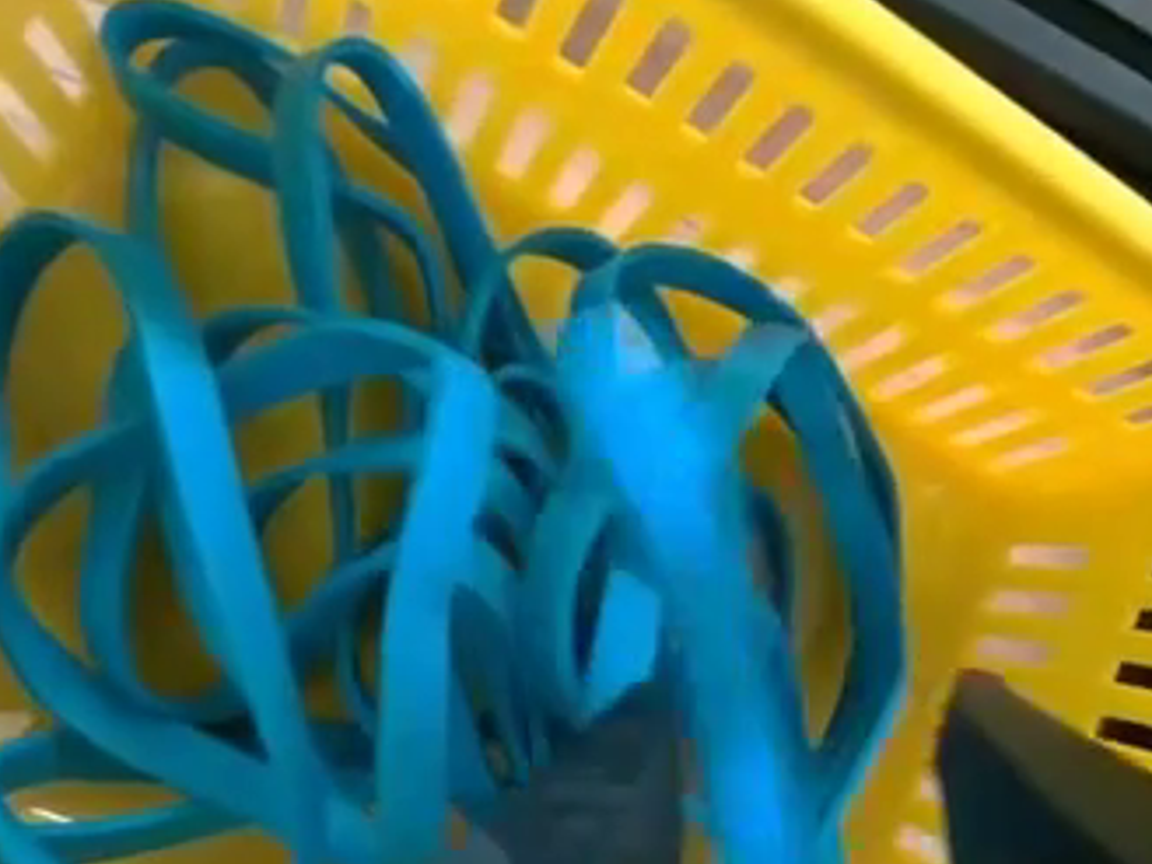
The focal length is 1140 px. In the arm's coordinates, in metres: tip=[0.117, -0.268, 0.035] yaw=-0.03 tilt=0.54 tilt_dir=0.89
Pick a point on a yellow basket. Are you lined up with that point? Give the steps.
Yellow basket: pixel (1118, 425)
Spot straight below the gripper: (791, 713)
Error right in the picture ≈ 0.046 m
Error up in the picture ≈ 0.033 m
Picture right, in the arm's axes = (cos(yaw), sin(yaw)) = (cos(-0.03), sin(-0.03)) = (1.000, -0.030)
Picture up, in the arm's axes = (-sin(yaw), cos(yaw)) = (0.030, 1.000)
Move = error right × picture right + error up × picture up = 0.046 × (1.000, -0.030) + 0.033 × (0.030, 1.000) = (0.047, 0.032) m
Target = tip + move = (0.117, -0.268) + (0.047, 0.032) = (0.164, -0.236) m
Distance to move = √(0.047² + 0.032²) = 0.057 m
Lined up (within 0.02 m)? 0.057 ≥ 0.02, so no
